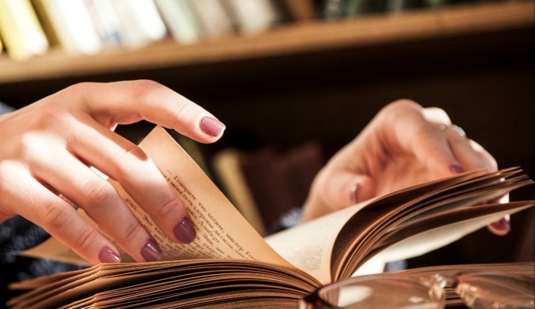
### How far from the camera would you say the surface at [234, 242] is? Roughly is fine.
That's 40 cm.

### Can you see whether the book page at [199, 206] or the surface at [472, 154] is farther from the camera?
The farther one is the surface at [472, 154].

### Could you estimate how far the surface at [136, 168] is from the camera? Roughly is fine.
Looks like 40 cm.

### is the camera less than 68 cm away from the surface at [102, 147]
Yes.

### Find the distance between the book page at [199, 206] and the surface at [472, 154]. Roughly is fine.
19 cm or so.

### Calculate the distance from the surface at [136, 168] to the surface at [234, 242]. Roughly is fine.
6 cm

